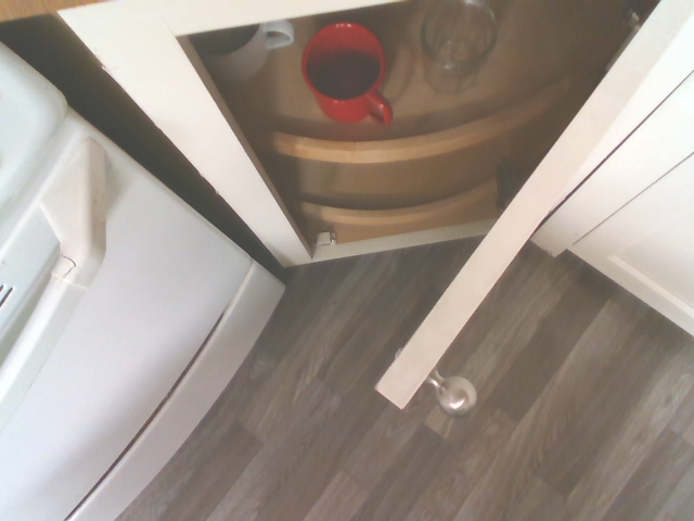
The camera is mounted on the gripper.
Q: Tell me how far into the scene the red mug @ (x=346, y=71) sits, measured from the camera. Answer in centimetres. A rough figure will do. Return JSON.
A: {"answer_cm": 76}
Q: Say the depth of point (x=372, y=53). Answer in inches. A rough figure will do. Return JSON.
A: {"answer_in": 29}
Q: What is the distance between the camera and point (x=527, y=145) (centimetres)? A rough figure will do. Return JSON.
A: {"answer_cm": 105}
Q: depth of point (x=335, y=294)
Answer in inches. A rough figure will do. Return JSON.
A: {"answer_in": 46}
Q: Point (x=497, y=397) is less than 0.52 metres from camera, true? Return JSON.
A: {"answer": false}
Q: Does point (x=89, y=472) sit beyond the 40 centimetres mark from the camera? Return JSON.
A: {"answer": true}
